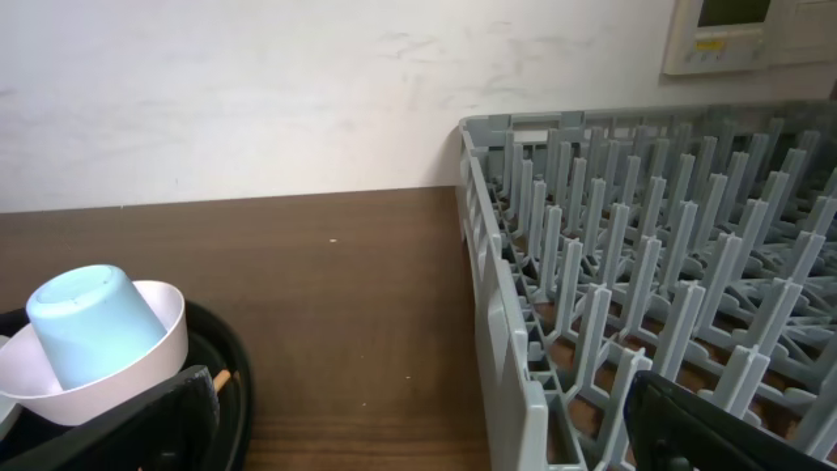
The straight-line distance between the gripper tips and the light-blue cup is 11.7 inches.
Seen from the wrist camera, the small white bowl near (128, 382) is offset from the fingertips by 7.7 inches to the left.
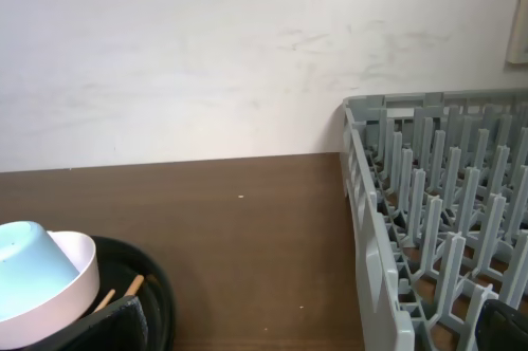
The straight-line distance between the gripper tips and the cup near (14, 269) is 12.0 inches.
